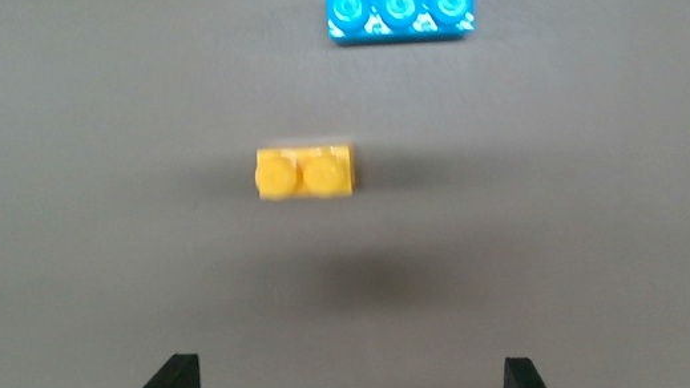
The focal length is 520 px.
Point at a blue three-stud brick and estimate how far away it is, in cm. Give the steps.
Position in the image: (399, 11)
Edge pixels: (328, 16), (474, 8)
Size in the image = √((474 − 328)² + (16 − 8)²) = 146 px
True size ≈ 9.1 cm
Distance from the camera = focal length × true size ÷ size in the image = 520 × 9.1 ÷ 146 = 32.4 cm
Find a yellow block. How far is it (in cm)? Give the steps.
Position in the image: (290, 173)
Edge pixels: (255, 174), (352, 170)
Size in the image = √((352 − 255)² + (174 − 170)²) = 97 px
True size ≈ 6.3 cm
Distance from the camera = focal length × true size ÷ size in the image = 520 × 6.3 ÷ 97 = 33.8 cm
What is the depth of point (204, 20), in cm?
36.9
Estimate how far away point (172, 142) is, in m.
0.38
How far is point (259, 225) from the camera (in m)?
0.39
